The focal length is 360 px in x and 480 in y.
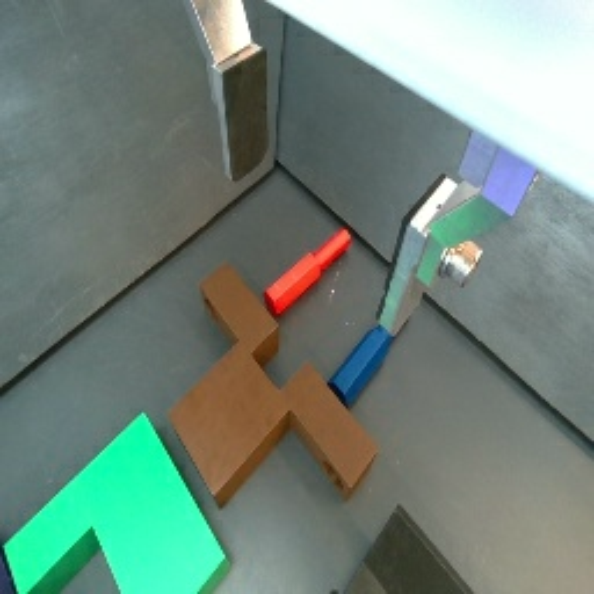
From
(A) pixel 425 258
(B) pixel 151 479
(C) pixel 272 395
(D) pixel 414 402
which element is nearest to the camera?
(A) pixel 425 258

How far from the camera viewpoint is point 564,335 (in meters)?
0.289

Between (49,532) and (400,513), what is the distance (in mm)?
223

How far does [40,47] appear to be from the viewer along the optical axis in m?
0.295

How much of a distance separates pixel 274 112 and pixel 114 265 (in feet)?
0.726

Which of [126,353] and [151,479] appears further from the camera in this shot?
[126,353]

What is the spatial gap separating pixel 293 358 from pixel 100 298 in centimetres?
18.4

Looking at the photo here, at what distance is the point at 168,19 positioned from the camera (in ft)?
1.154

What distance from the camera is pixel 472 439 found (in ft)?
0.945

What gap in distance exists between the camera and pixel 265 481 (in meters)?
0.273

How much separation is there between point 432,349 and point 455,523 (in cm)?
11.0

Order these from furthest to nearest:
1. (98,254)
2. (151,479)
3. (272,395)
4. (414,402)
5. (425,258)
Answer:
(98,254)
(414,402)
(272,395)
(151,479)
(425,258)

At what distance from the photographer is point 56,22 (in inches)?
11.76

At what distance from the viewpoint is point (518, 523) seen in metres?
0.260

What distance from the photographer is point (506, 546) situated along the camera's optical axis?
254 mm

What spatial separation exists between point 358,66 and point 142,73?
0.217 metres

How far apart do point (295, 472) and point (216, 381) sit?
0.079 meters

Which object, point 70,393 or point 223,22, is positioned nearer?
point 223,22

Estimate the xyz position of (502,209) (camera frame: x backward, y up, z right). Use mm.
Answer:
(-93, 17, 55)

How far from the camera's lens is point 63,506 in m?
0.236

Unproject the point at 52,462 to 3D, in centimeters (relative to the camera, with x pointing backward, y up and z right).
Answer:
(-27.9, -9.5, -18.4)

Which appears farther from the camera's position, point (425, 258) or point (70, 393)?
point (70, 393)

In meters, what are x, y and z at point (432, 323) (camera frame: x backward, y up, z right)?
(-0.338, -0.017, 0.133)
